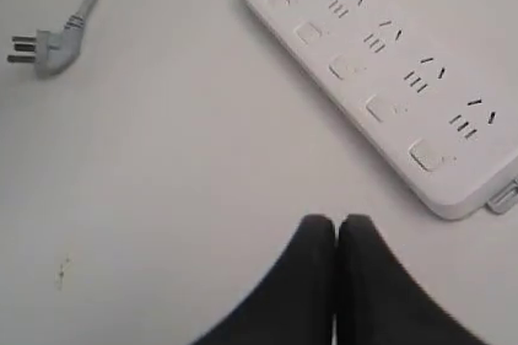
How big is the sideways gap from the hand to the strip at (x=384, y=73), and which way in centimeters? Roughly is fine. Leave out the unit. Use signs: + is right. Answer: 3
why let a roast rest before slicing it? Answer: Resting lets the juices settle so less runs out when you cut it.
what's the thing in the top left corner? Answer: a grey power plug
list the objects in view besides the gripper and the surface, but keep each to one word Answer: strip, plug
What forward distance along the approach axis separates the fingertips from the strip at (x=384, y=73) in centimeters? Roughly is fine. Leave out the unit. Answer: 24
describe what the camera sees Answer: A white surface with a multi-socket power strip and a plug on a cable lying on it, and dark gripper fingers at the bottom edge.
